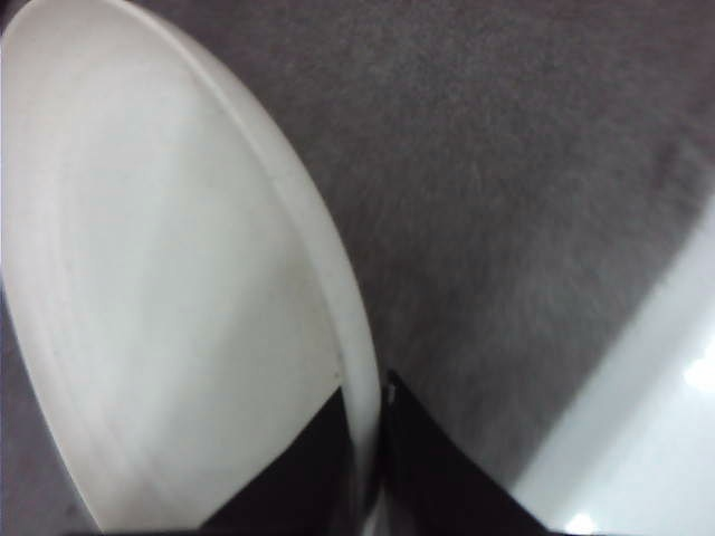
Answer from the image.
Q1. Depth reading at point (430, 240) in m?
A1. 0.18 metres

Q2. Camera-to-point (305, 114) range in m?
A2. 0.19 metres

Q3. From this vantage point, how far off is point (556, 413) in m?
A3. 0.17 metres

Q4. At what distance from the camera does point (508, 152) appear in m?
A4. 0.17 metres

Q5. whats closer to the camera point (306, 190) or point (277, 424)
A5. point (306, 190)

Q6. In this photo, does point (336, 187) lie less than 0.5 metres from the point the shot was taken from?
A6. yes

Q7. Give an estimate of the distance between point (336, 187) and point (556, 413). I need it in m.
A7. 0.11 metres

